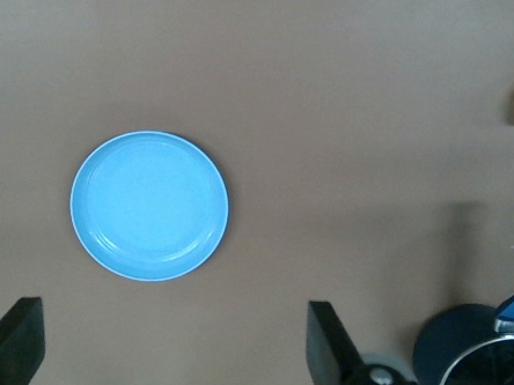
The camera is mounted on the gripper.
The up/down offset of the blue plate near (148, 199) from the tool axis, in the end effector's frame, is 5 cm down.
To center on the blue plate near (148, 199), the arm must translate left.
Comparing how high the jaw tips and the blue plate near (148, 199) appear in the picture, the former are lower.
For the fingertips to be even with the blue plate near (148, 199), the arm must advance 41 cm.
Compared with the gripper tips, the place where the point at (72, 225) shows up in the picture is higher.
